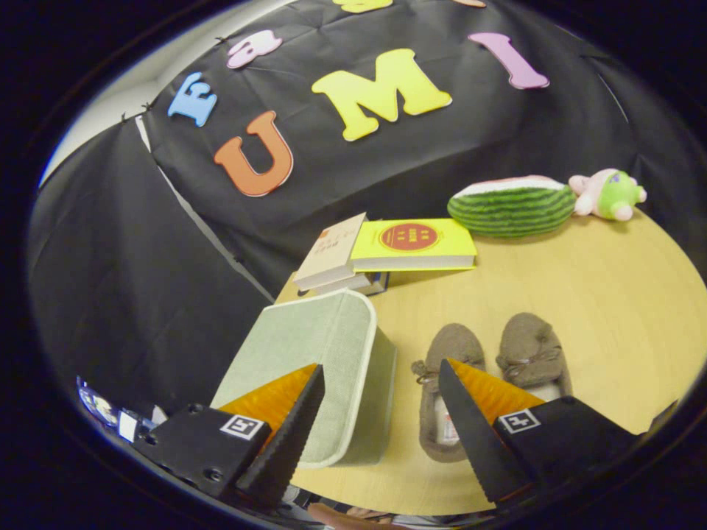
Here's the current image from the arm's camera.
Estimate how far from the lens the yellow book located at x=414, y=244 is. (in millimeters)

528 millimetres

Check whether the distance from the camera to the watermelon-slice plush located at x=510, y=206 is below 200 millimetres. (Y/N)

N

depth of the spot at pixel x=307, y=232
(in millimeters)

906 millimetres

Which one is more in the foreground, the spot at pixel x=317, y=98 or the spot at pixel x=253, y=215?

the spot at pixel x=317, y=98

